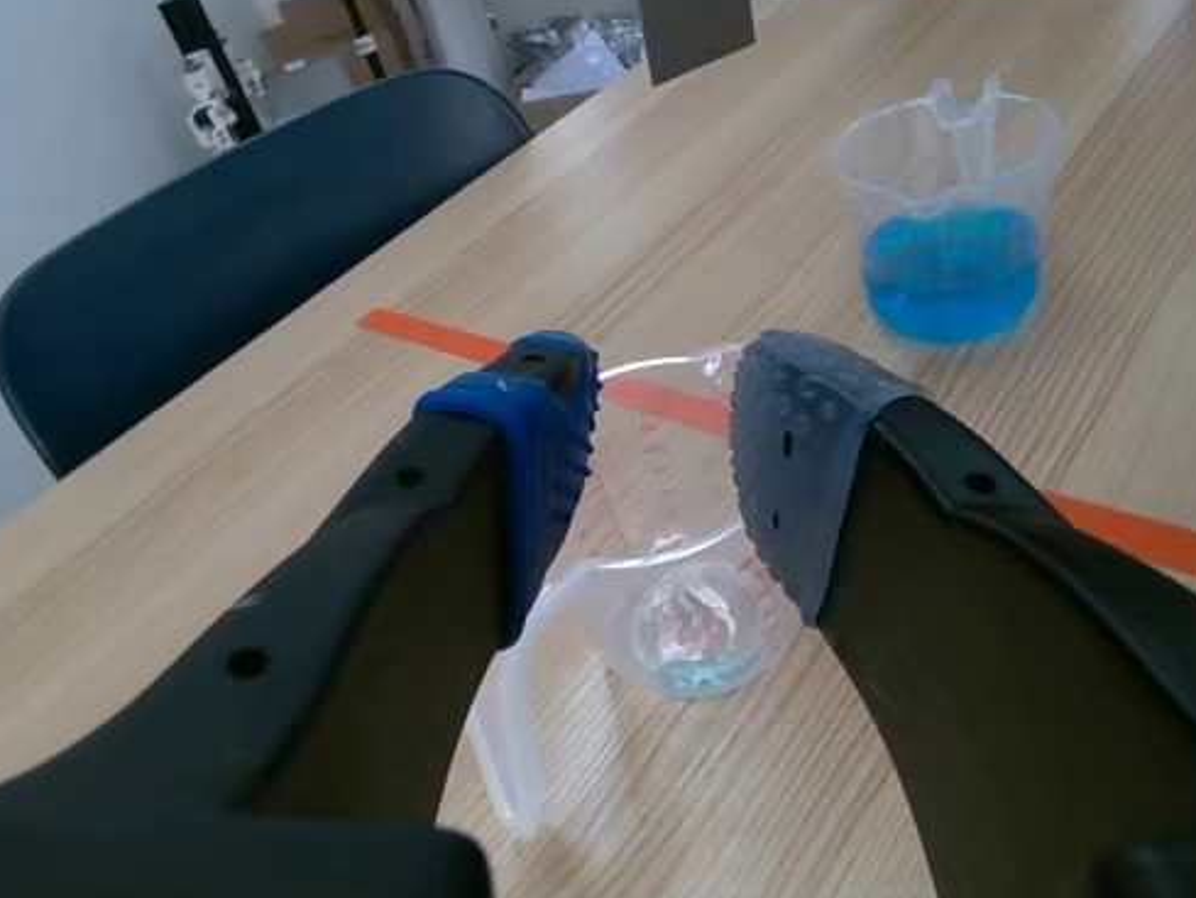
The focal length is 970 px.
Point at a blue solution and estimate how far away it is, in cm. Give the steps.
Pixel: (952, 275)
Endpoints: (867, 289), (1039, 263)
Apparent size = √((1039 − 867)² + (289 − 263)²) = 174 px
Real size ≈ 7.1 cm
Distance from the camera = focal length × real size ÷ apparent size = 970 × 7.1 ÷ 174 = 39.6 cm
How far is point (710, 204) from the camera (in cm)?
60.4
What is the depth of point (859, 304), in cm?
47.9
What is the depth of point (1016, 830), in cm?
9.3
